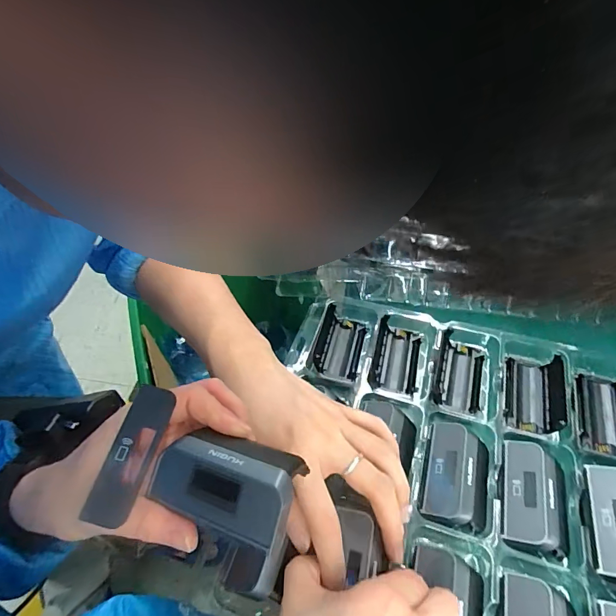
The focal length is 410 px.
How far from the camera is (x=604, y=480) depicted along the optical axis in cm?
30.6

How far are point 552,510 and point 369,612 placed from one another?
16.9 cm

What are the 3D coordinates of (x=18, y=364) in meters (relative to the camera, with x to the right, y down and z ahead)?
(-0.348, 0.067, 0.490)

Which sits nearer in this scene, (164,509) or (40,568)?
(164,509)

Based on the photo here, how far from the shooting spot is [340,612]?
0.659ft

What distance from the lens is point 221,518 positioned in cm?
19.2

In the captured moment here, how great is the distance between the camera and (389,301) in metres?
0.452

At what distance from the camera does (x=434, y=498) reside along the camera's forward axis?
0.986 ft

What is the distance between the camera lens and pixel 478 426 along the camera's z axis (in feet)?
1.139

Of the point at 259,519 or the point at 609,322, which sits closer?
the point at 259,519

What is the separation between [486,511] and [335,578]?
13.6 centimetres

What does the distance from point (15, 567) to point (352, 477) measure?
8.42 inches

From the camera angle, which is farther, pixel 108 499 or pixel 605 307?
pixel 605 307

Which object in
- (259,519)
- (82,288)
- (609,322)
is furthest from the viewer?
(82,288)

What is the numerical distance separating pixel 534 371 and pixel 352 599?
270 mm

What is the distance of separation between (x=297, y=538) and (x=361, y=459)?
6.6cm

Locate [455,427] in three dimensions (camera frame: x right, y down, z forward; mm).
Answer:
(120, 97, 332)

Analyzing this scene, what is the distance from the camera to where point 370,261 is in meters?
0.439

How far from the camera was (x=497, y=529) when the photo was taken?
0.290 metres

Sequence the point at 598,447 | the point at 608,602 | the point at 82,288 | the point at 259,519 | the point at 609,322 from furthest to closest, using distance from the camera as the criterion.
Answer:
the point at 82,288, the point at 609,322, the point at 598,447, the point at 608,602, the point at 259,519

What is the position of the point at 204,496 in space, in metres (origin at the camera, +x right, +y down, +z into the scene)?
(-0.050, 0.092, 0.198)

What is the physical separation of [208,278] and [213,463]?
7.51 inches

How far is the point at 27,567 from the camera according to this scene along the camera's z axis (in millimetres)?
253
